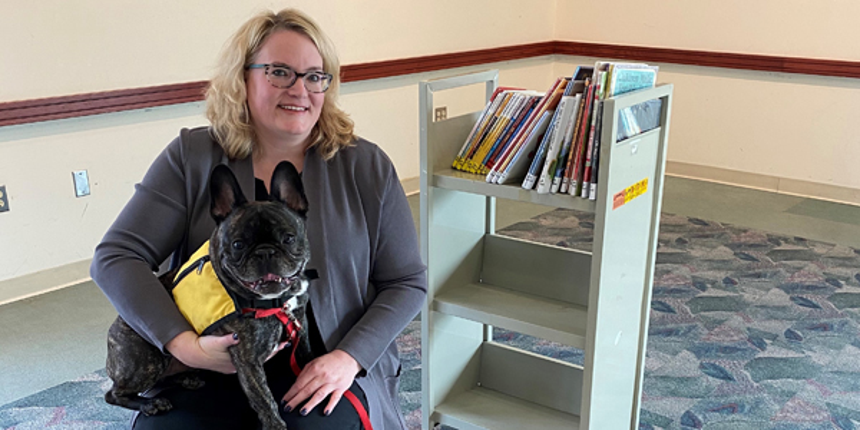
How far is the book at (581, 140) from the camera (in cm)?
177.3
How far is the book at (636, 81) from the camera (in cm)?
180.4
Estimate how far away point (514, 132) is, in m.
1.95
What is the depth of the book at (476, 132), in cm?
201.2
